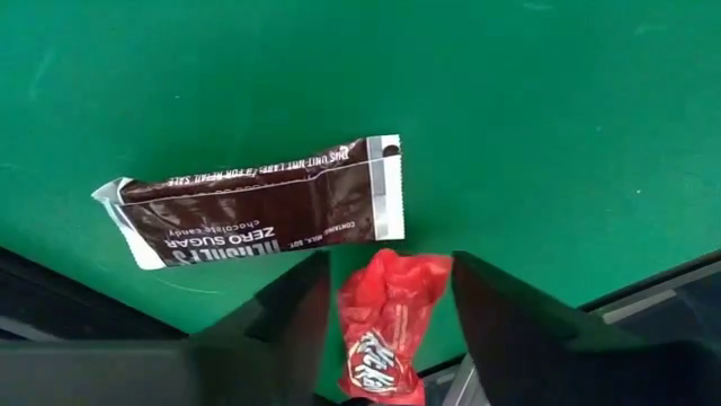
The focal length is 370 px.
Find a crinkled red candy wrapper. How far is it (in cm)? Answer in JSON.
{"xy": [388, 321], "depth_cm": 10.5}
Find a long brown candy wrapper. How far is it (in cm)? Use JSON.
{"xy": [259, 203], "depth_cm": 9.5}
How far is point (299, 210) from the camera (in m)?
0.097
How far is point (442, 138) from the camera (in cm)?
9.8
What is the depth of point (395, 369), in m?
0.110
